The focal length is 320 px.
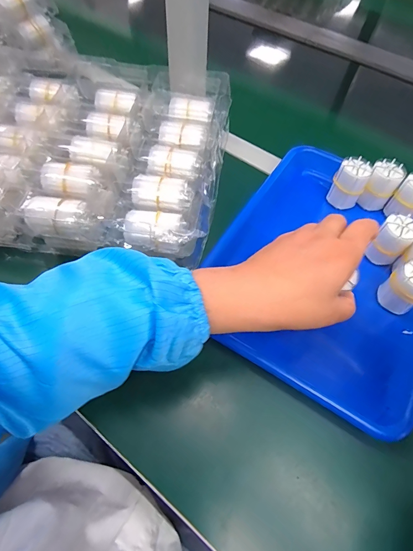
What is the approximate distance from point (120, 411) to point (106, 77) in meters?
0.442

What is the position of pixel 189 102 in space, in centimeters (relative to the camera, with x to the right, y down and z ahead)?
(-2.4, -23.7, 43.5)

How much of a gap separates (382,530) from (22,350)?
0.343 m

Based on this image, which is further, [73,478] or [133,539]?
[73,478]

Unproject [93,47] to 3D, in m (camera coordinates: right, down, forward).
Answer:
(-0.231, -0.465, 0.648)

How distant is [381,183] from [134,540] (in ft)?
1.603

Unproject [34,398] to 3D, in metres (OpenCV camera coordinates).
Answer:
(-0.130, 0.093, 0.240)

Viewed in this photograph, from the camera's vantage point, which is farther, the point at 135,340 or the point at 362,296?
the point at 362,296

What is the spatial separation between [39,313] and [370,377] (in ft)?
1.073

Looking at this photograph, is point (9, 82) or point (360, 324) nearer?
point (360, 324)

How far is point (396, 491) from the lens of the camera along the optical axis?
29.3cm

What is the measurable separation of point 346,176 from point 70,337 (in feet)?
1.213

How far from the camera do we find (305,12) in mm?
1089

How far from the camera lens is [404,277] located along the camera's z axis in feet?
1.072

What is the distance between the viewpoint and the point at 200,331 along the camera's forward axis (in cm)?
23.3

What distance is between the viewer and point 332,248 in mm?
252

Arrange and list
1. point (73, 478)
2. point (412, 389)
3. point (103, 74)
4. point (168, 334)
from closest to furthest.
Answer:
point (168, 334)
point (412, 389)
point (73, 478)
point (103, 74)

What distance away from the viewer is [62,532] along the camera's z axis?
0.267 m

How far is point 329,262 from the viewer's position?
0.247 metres

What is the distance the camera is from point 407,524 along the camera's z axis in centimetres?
27.7

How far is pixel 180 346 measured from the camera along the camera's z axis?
0.757 feet

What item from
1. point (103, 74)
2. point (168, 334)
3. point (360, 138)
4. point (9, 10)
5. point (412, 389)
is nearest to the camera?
point (168, 334)

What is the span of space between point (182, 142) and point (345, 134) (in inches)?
48.16
